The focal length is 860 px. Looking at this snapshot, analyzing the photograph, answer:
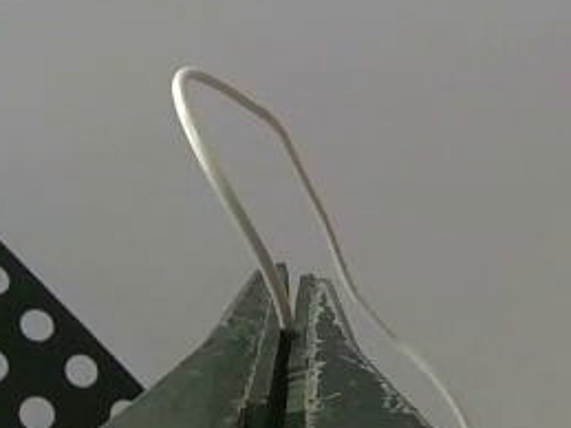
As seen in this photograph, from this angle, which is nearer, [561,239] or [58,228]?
[58,228]

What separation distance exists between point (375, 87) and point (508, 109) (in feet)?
0.447

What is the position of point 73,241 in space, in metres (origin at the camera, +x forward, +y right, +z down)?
(0.654, -0.157, 0.020)

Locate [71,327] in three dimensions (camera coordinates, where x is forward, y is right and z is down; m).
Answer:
(0.607, -0.146, 0.077)

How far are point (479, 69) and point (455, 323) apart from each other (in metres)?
0.240

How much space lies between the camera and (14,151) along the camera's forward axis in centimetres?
64.7

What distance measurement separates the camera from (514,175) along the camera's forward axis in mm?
809

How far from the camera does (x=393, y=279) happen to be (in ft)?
2.523

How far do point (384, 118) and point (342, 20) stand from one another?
9.6cm

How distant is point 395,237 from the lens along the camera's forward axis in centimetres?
77.3

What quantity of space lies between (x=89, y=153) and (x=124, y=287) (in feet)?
0.348

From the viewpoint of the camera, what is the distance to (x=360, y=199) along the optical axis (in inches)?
30.18

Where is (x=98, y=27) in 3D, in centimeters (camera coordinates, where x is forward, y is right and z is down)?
(68.2, -14.8, -14.8)

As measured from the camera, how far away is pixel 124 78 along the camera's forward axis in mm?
684

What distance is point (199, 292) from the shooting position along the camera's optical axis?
0.678 metres

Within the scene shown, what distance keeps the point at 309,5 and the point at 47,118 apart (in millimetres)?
253

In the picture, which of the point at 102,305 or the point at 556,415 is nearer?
the point at 102,305

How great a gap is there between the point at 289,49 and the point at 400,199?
167mm

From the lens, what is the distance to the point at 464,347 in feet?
2.567

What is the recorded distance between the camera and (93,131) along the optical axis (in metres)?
0.670
